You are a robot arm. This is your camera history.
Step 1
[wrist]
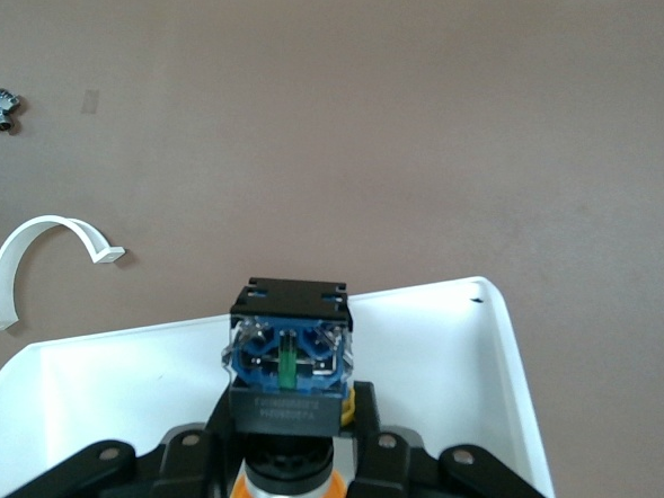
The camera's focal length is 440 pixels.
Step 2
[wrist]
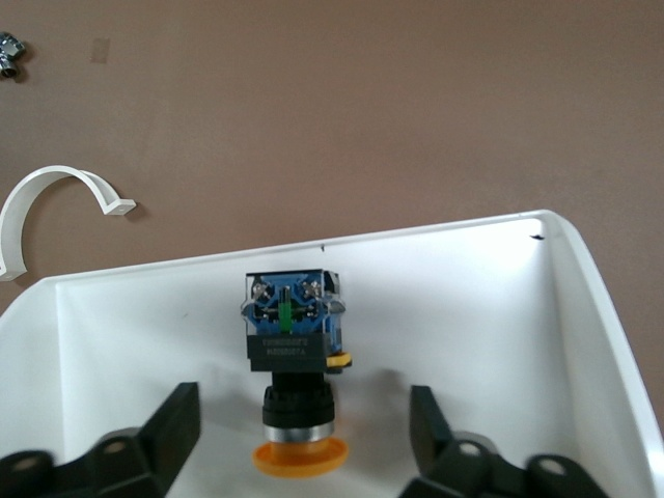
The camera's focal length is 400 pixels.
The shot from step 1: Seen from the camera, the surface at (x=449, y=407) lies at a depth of 0.193 meters.
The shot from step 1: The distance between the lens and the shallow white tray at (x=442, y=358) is 0.194 meters.
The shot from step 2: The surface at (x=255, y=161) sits 0.424 meters from the camera.
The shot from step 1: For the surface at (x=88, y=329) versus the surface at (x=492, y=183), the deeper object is the surface at (x=88, y=329).
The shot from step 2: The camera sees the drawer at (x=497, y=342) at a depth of 0.165 meters.
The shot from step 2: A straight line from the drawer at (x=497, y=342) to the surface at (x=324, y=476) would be 0.098 meters long.
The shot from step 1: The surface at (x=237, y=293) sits 0.457 meters from the camera.
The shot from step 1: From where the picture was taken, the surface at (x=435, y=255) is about 0.406 meters away.
